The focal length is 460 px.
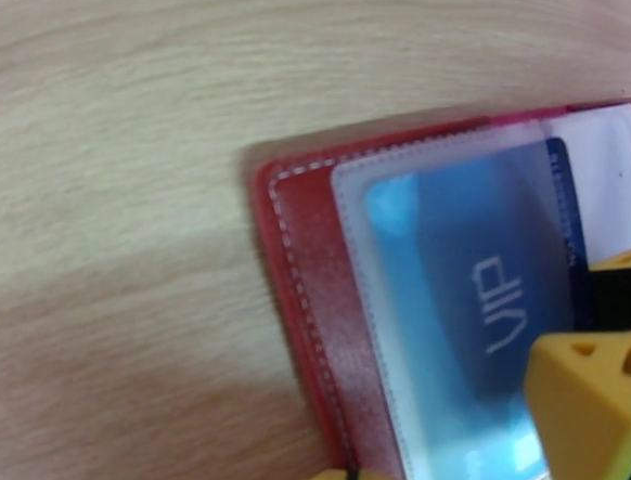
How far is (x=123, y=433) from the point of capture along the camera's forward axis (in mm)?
73

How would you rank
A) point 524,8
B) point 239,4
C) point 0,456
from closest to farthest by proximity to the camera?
point 0,456, point 239,4, point 524,8

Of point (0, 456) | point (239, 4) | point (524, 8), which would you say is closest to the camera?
point (0, 456)

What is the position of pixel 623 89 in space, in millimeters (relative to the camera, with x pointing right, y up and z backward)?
(121, 62, -141)

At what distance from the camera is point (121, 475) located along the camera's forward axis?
0.072m

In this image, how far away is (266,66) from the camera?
0.278 feet

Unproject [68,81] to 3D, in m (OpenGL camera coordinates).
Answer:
(-0.045, 0.029, -0.069)

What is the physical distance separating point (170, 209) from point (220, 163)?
0.012 meters

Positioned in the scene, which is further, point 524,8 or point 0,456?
point 524,8

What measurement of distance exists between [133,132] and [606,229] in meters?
0.126

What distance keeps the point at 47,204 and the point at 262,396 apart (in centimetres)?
5.4

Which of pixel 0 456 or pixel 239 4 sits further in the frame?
pixel 239 4

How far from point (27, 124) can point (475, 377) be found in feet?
0.341

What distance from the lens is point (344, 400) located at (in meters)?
0.085

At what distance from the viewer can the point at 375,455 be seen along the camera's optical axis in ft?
0.286

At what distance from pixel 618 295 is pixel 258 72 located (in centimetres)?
10.0

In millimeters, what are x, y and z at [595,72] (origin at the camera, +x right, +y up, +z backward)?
(99, 63, -132)

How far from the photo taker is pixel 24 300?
0.218 ft

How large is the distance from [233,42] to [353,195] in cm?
3.8

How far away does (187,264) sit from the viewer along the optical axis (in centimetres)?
7.9

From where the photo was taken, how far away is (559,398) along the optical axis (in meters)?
0.071

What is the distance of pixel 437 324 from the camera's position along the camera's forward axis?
8.9cm
